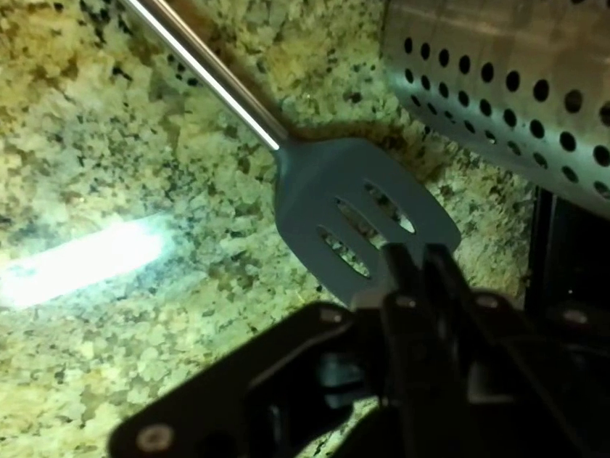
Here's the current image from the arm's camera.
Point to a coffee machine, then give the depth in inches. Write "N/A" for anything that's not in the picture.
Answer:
N/A
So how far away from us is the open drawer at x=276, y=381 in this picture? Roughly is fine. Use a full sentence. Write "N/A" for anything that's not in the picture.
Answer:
N/A
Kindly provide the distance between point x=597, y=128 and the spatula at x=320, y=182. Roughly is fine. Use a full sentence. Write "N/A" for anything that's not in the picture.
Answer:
As the crow flies, point x=597, y=128 to the spatula at x=320, y=182 is 6 in.
